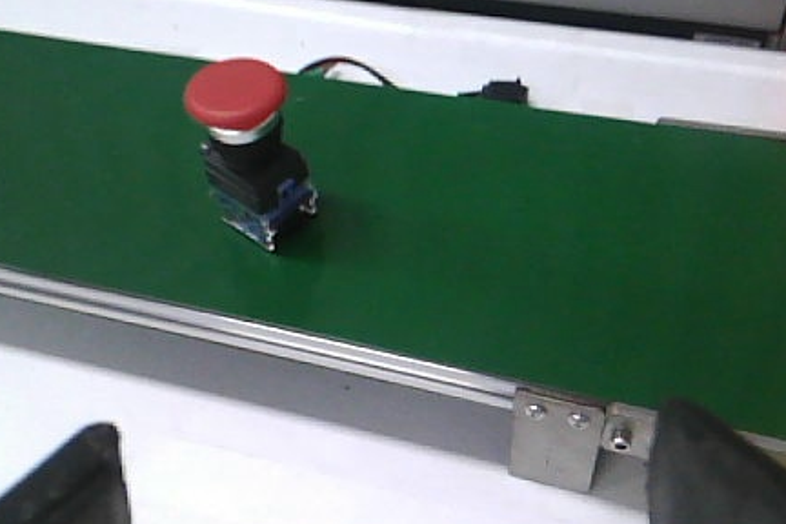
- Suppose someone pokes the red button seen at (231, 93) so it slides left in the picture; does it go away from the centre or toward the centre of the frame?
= away from the centre
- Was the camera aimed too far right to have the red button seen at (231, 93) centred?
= yes
